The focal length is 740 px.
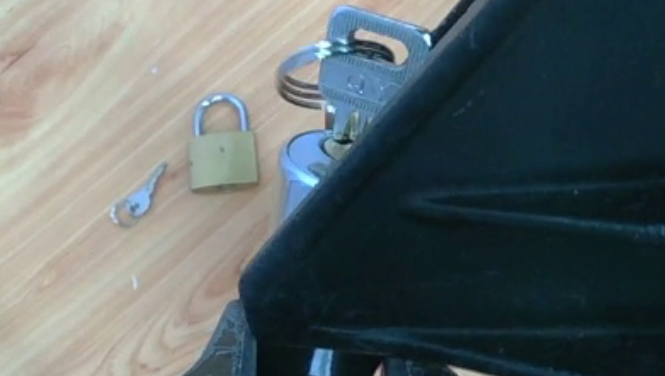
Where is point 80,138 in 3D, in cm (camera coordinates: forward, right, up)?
(42.4, -14.4, 2.8)

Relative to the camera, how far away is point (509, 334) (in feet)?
0.325

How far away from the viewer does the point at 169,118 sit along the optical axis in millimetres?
426

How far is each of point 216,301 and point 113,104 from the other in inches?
5.23

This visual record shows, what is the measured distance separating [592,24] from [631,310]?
0.120 feet

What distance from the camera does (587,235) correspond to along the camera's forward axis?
8.8 centimetres

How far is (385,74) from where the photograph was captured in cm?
11.7

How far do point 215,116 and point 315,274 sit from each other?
1.081 ft

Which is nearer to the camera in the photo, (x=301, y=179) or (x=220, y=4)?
(x=301, y=179)

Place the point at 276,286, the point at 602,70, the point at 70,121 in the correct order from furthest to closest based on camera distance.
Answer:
the point at 70,121, the point at 276,286, the point at 602,70

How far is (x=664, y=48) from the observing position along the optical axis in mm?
76

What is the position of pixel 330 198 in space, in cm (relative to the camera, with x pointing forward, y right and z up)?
(10.0, 0.0, -0.1)

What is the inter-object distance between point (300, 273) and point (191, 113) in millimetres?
334

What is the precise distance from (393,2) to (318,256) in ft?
1.189

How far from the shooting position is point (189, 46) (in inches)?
17.32

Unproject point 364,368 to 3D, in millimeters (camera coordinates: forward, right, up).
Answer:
(103, 5, -25)

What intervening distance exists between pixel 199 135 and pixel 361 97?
303mm

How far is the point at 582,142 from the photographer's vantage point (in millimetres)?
84

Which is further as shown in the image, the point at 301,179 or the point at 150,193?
the point at 150,193

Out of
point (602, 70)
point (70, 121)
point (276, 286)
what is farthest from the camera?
point (70, 121)

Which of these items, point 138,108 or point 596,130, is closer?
point 596,130

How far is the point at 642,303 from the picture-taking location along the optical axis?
90 mm

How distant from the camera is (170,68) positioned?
0.436 m
